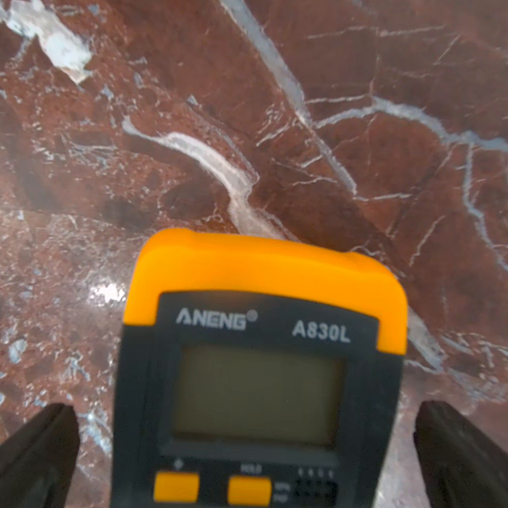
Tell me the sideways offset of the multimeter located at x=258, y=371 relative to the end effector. Right: 0.3 cm.
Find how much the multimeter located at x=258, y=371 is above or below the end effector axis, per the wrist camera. Up: 1.9 cm.
